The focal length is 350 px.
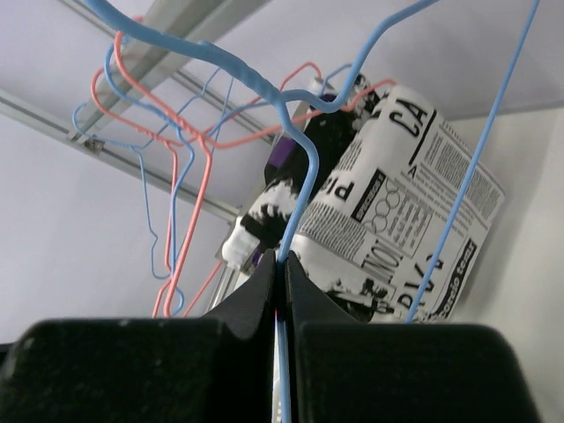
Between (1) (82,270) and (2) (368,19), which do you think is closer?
(2) (368,19)

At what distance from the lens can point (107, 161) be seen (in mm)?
767

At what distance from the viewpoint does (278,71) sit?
741 mm

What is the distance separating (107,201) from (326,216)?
692 mm

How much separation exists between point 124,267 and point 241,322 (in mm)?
902

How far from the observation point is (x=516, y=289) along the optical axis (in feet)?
1.464

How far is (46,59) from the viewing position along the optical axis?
2.439 feet

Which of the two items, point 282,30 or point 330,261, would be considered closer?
point 330,261

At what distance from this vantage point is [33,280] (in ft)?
2.500

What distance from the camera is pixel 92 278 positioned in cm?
83.2

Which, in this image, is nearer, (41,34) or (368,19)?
(368,19)

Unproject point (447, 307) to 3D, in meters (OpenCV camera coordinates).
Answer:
(0.198, 0.115, 0.420)

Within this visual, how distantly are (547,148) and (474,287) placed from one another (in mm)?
229

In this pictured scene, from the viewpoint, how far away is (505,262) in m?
0.471

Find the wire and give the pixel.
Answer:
[304,185]

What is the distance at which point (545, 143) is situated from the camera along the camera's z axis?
499 millimetres

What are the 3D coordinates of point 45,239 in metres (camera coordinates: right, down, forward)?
(-0.541, 0.058, 0.766)

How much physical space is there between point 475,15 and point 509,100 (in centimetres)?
17.5
